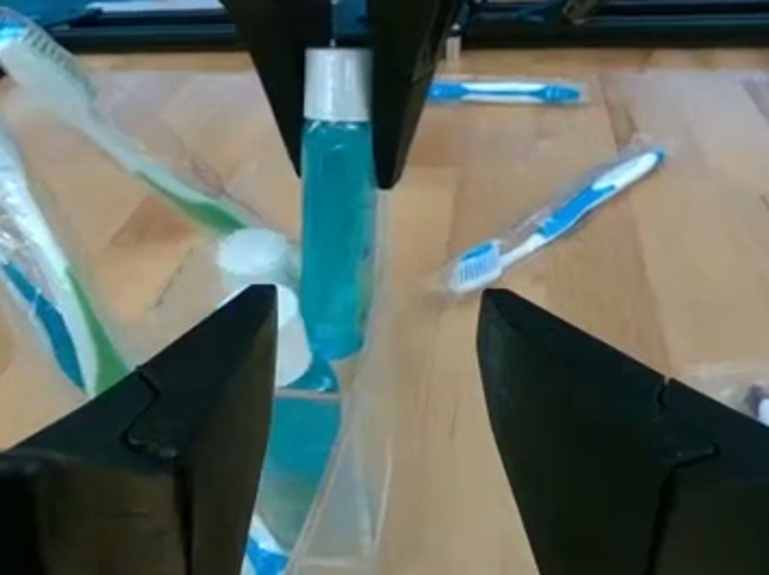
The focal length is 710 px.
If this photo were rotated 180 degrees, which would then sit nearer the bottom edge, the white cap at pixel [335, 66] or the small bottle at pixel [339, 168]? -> The white cap
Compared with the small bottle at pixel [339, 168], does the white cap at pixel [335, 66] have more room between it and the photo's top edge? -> No
